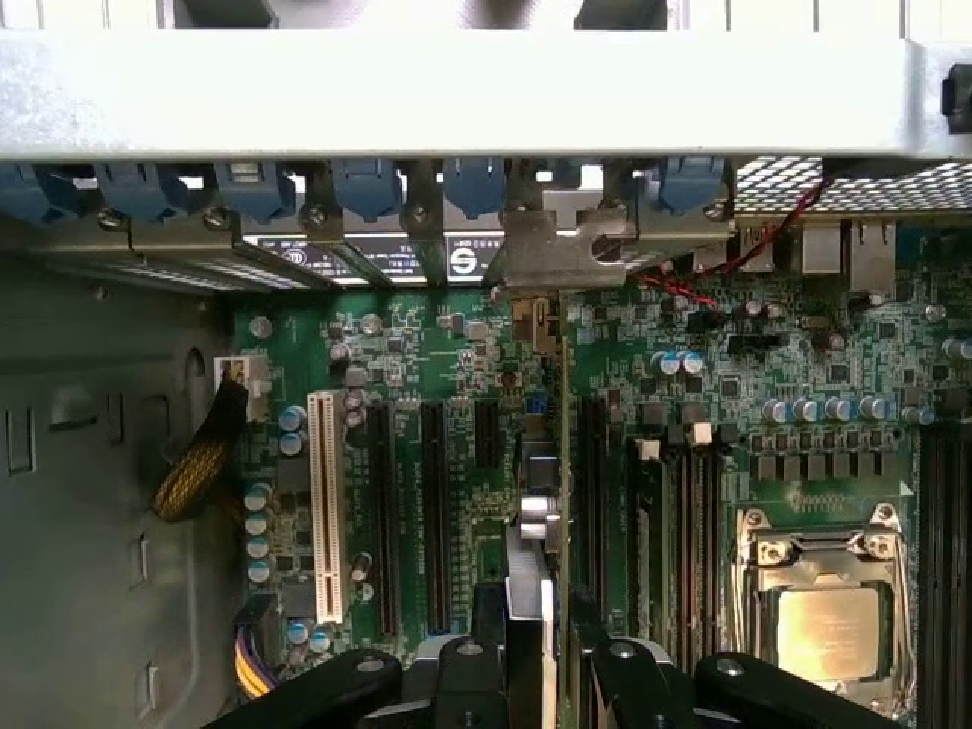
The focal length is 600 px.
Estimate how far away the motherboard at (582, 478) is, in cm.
24.0
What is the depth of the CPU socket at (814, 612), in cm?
25.6
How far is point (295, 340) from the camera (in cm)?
22.8
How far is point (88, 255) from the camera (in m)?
0.121
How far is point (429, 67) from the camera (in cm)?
7.9
